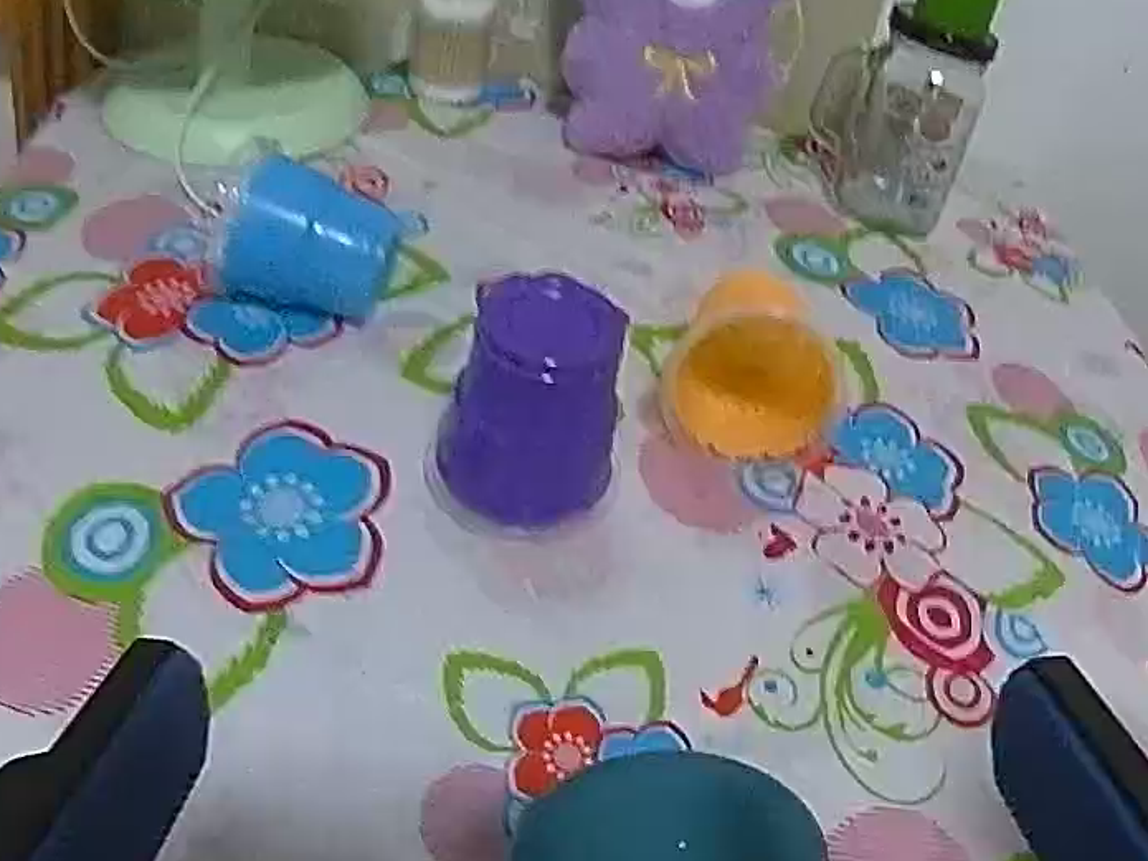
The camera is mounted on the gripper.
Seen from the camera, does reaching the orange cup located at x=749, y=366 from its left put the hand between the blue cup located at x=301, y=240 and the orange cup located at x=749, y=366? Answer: yes
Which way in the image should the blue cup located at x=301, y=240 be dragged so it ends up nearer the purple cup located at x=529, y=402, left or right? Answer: right
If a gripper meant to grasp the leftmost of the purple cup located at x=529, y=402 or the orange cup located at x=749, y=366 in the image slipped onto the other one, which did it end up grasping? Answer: the orange cup
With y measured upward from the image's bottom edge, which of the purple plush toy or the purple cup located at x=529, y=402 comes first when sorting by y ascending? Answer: the purple cup
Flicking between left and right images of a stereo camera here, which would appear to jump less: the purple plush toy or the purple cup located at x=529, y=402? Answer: the purple plush toy
